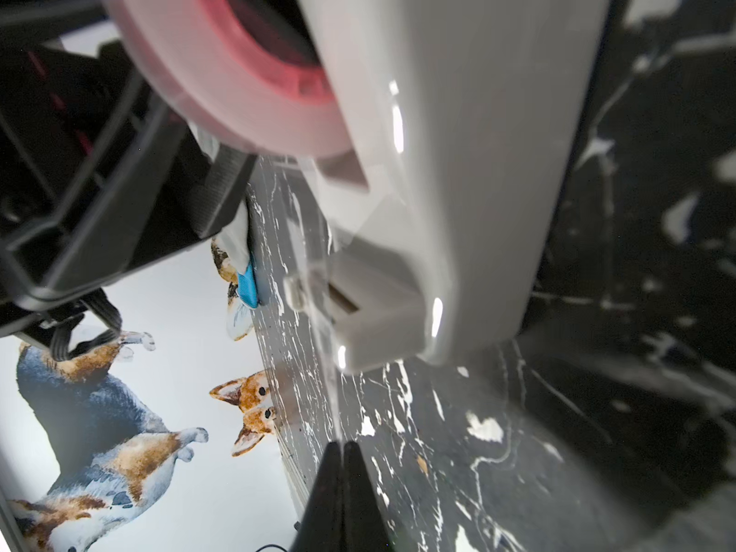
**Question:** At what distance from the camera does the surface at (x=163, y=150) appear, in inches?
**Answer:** 2.7 inches, roughly.

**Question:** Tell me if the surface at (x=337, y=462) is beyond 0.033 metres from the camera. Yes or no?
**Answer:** Yes.

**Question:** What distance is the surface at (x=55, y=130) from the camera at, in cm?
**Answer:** The surface at (x=55, y=130) sits about 7.7 centimetres away.

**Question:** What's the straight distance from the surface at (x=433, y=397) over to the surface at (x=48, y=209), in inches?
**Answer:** It's about 5.0 inches.

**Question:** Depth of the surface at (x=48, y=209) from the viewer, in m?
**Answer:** I'd estimate 0.075 metres.

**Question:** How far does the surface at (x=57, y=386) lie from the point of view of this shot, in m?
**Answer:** The depth is 0.444 metres.

